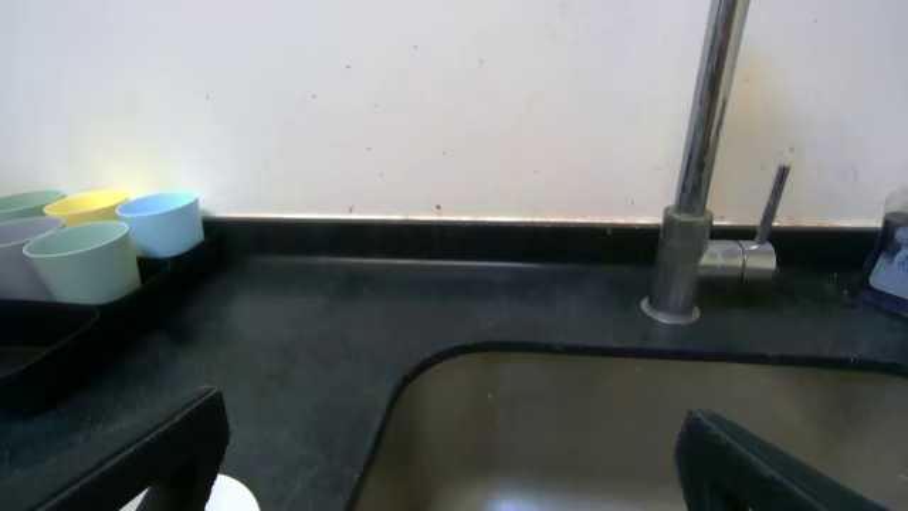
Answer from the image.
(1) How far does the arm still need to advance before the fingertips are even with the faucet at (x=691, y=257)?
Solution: 268 millimetres.
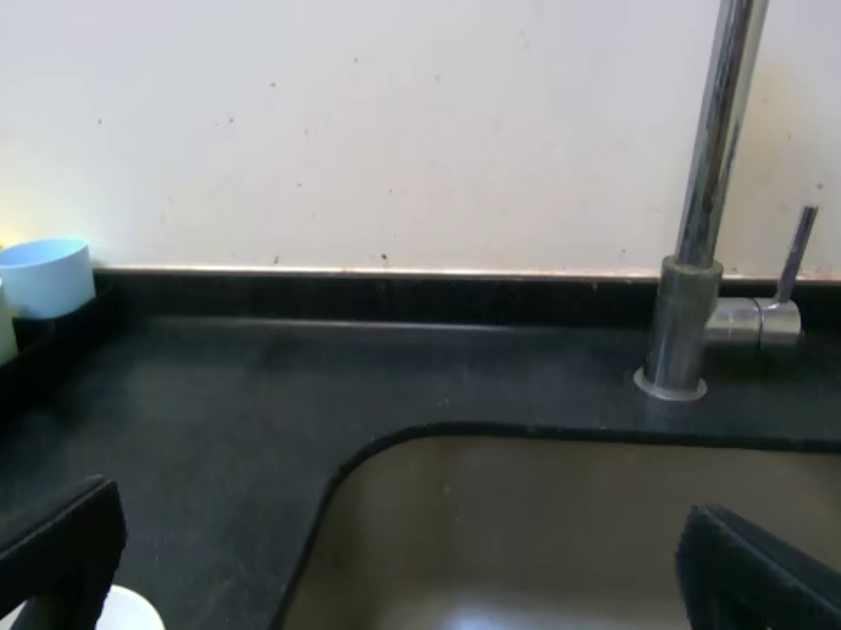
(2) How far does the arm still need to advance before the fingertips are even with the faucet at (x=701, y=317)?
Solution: 268 millimetres.
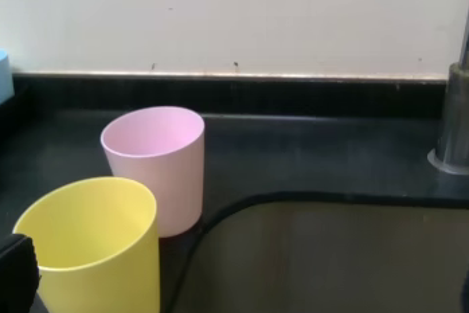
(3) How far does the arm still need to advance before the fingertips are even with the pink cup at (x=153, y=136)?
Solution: 234 millimetres.
